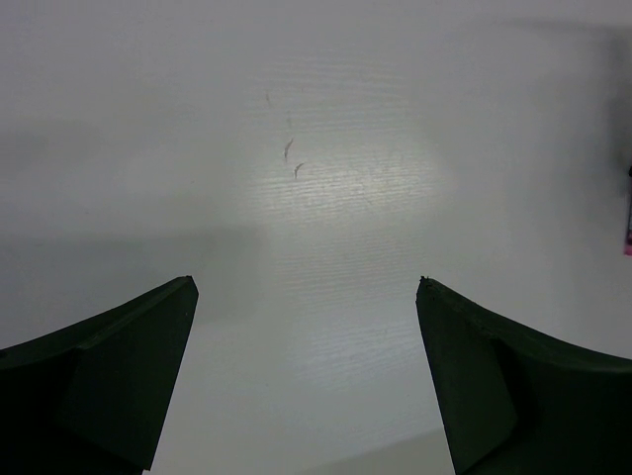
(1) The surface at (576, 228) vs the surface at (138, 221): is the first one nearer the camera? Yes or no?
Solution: No.
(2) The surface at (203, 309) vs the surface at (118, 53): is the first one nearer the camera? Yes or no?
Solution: No.
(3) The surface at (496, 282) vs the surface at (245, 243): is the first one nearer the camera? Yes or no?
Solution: No.
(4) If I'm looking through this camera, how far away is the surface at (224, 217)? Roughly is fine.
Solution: I'd estimate 28 cm.
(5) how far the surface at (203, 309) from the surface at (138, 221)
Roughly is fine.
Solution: Somewhere around 8 cm.
